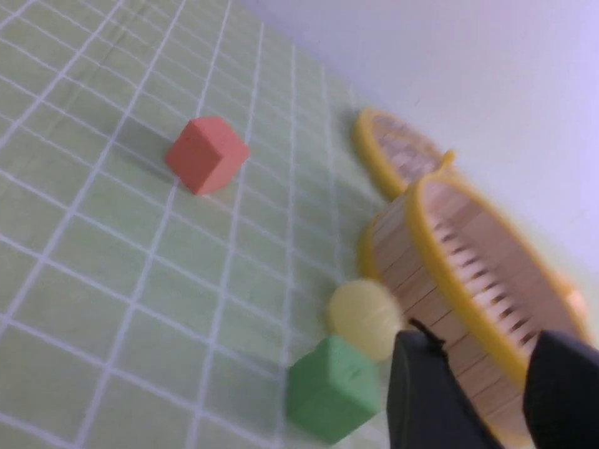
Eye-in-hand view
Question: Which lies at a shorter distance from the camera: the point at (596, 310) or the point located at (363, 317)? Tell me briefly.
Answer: Pretty sure it's the point located at (363, 317).

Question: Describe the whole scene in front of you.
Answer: I'm looking across a greenish tiled surface with pale grid lines, where a red block and a green block sit apart from each other. On the right are brown basket-like containers with yellow rims, with a rounded pale yellow object beside the nearer one. My dark gripper fingers show at the lower right, and the background is blurry.

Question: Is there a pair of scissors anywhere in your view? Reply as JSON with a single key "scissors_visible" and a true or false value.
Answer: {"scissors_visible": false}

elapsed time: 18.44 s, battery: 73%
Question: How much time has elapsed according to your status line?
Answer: 18.44 s

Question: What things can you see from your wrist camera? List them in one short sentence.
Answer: I see a red block, a green block, a rounded pale yellow object, brown containers with yellow rims, a tiled surface and dark gripper fingers.

